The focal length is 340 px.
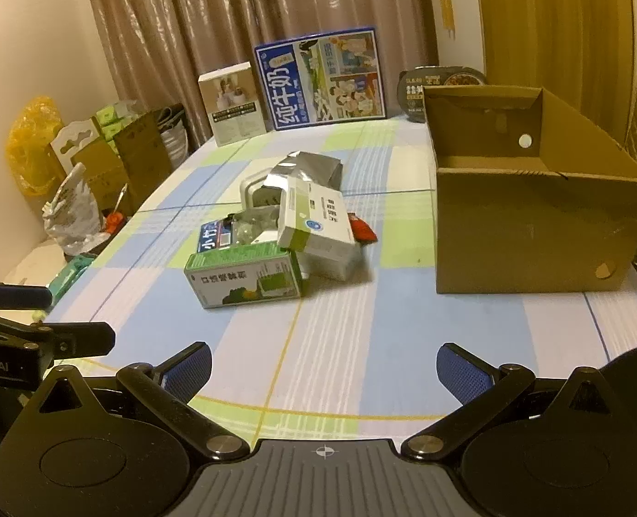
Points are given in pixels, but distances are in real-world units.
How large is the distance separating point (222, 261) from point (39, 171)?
152.7 cm

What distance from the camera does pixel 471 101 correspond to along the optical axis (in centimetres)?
46.5

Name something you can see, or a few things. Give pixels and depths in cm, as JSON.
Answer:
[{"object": "open brown cardboard box", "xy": [536, 230], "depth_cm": 24.5}]

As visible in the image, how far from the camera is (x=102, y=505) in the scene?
1.36 inches

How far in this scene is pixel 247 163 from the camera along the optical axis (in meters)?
0.68

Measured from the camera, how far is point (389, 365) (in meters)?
0.27

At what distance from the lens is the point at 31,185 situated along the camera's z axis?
1.18 meters

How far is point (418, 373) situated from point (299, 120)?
0.68m

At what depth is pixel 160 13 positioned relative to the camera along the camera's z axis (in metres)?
1.32

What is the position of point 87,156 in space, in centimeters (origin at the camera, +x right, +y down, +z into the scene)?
(-93.0, -41.4, 111.8)

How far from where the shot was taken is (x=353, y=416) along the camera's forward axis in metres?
0.24

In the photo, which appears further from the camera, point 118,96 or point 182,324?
point 118,96

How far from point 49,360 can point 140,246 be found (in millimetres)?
424

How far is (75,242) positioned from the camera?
41.42 inches

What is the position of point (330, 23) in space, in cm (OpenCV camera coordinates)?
(5.2, -110.3, 134.3)

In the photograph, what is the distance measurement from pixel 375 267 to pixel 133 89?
204.1 centimetres

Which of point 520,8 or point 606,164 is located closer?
point 606,164

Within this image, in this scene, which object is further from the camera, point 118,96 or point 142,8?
point 118,96
